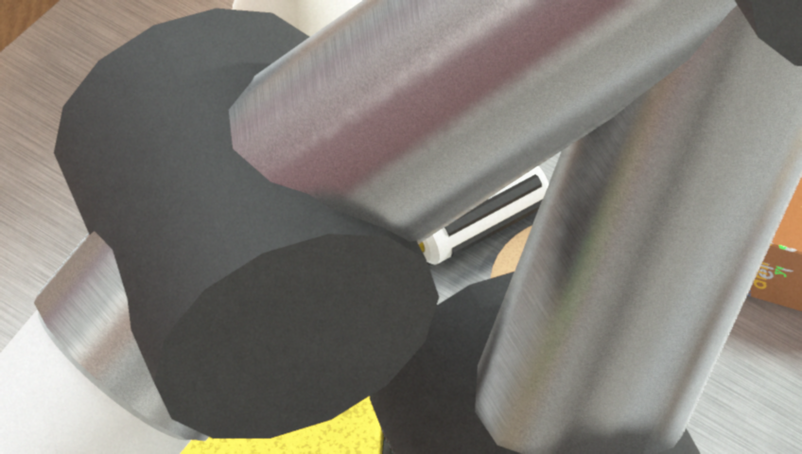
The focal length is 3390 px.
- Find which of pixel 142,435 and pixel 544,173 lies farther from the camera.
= pixel 544,173
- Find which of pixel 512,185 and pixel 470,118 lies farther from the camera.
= pixel 512,185
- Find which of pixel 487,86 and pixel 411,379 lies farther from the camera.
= pixel 411,379
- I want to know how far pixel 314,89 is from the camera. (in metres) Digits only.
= 1.17
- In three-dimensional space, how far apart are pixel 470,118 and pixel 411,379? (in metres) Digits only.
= 0.19
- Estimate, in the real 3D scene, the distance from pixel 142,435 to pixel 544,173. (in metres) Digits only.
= 0.48
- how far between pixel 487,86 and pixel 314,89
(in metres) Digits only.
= 0.07
